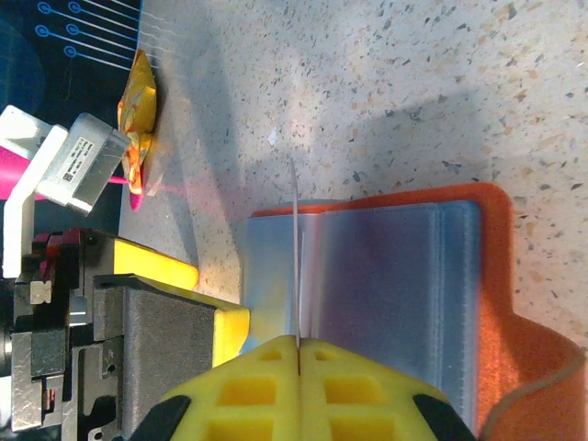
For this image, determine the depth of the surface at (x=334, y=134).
15.5cm
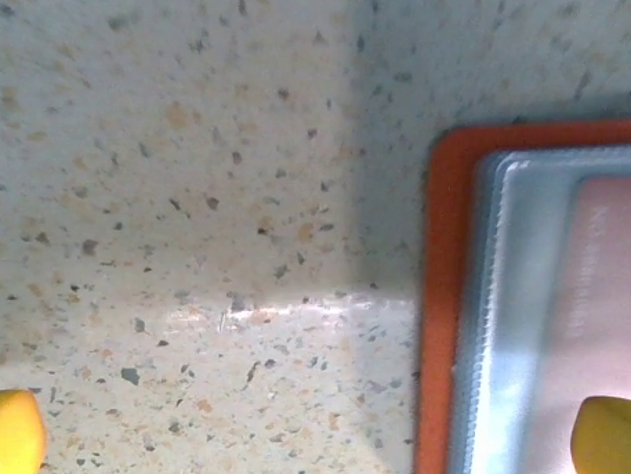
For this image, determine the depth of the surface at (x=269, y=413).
11.8cm
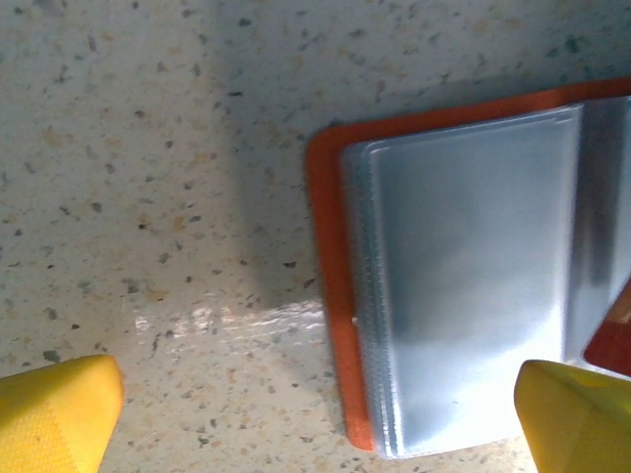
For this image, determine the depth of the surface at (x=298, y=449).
12.5cm
